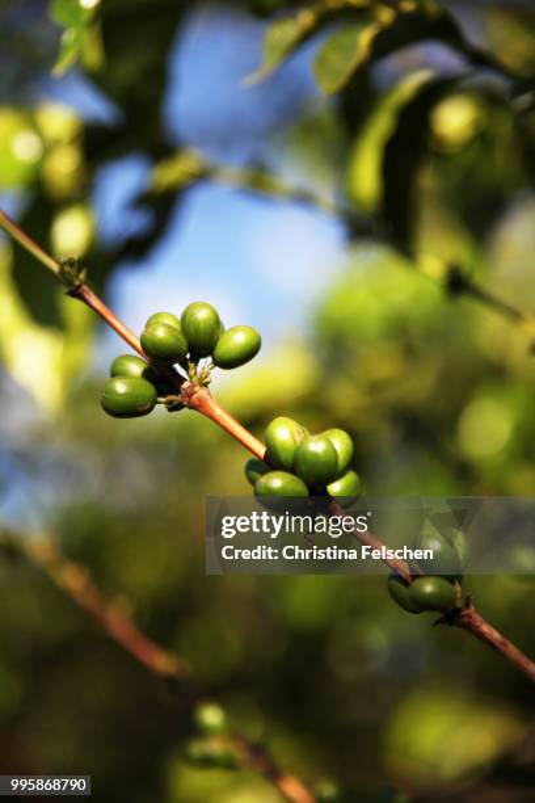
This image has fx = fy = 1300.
Comparing how far the yellow-green leaf at (342, 55) and the unripe coffee cherry at (129, 398) are from the camera, the farther is the yellow-green leaf.
Of the cluster of green berries at (175, 352) and the point at (367, 116), the more distant from the viewpoint is the point at (367, 116).
The z-distance from the camera to the green coffee berry at (201, 328) is 32.2 centimetres.
From the green coffee berry at (201, 328) to the unripe coffee cherry at (129, 398) it is 2.5 centimetres.
The point at (462, 121) and the point at (412, 577) differ in depth, and the closer of them is the point at (412, 577).
The point at (32, 202) is at a depth of 55.1 centimetres.
